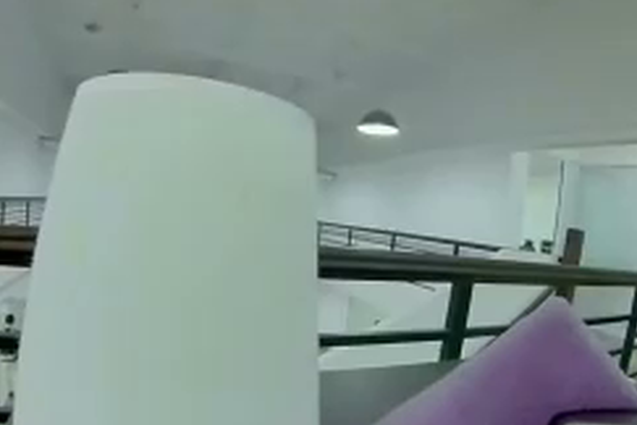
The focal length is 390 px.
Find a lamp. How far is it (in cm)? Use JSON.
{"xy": [174, 289], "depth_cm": 13.1}
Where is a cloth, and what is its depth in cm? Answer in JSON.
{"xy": [509, 413], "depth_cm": 17.5}
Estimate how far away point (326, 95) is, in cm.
592.3
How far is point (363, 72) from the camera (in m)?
5.110
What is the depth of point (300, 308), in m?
0.161
